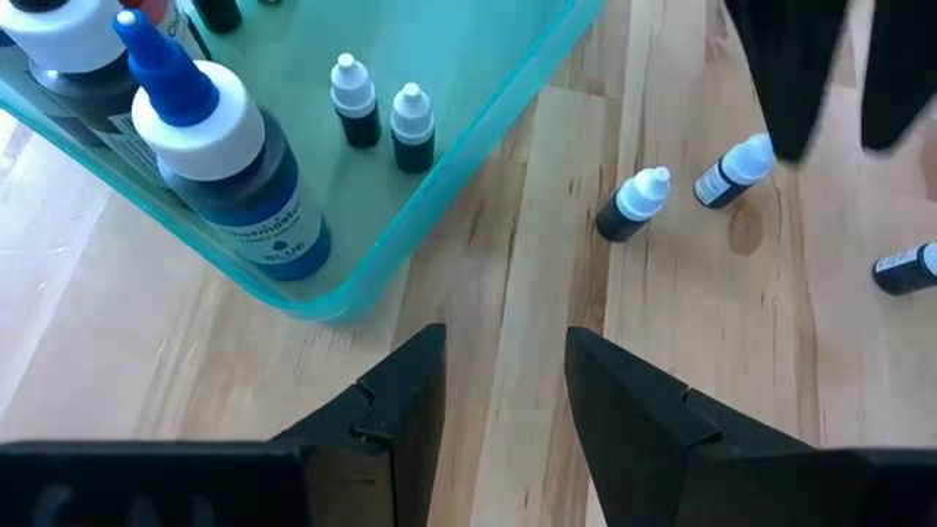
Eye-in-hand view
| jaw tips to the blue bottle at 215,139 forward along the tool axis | 1.0 inches |
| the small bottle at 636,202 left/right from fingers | Right 2.2 inches |
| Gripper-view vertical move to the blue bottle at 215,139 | Up |
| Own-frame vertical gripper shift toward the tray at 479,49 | Up |
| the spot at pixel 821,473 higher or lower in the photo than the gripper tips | Lower |
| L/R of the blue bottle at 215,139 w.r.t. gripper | Left |
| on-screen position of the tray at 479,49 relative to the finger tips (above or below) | Above |
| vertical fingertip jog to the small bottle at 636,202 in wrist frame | Up 0.6 inches |
